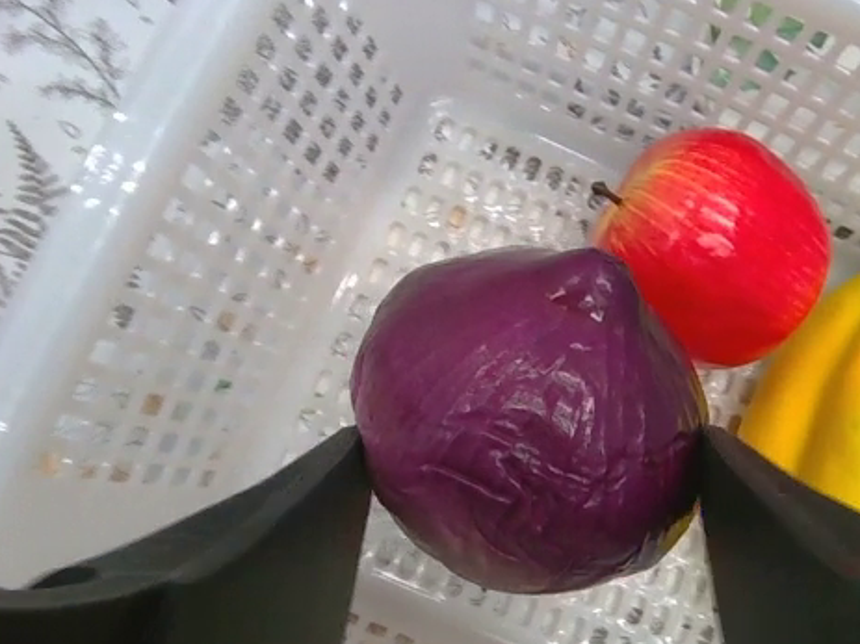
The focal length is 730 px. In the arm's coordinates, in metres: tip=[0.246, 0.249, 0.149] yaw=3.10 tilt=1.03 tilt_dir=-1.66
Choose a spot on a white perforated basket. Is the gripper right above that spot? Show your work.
White perforated basket: at (385, 86)
Where the gripper would land: (534, 447)
Error right in the image ≈ -0.048 m
Error up in the image ≈ 0.133 m
Image right, in the arm's axes = (cos(yaw), sin(yaw)) = (cos(3.10), sin(3.10)) = (-0.999, 0.042)
Image up, in the arm's axes = (-sin(yaw), cos(yaw)) = (-0.042, -0.999)
Move = error right × image right + error up × image up = -0.048 × (-0.999, 0.042) + 0.133 × (-0.042, -0.999) = (0.042, -0.135) m
Target = tip + move = (0.246, 0.249) + (0.042, -0.135) = (0.288, 0.114) m
Distance to move = √(0.042² + (-0.135)²) = 0.141 m
Lined up (within 0.02 m)? 0.141 ≥ 0.02, so no
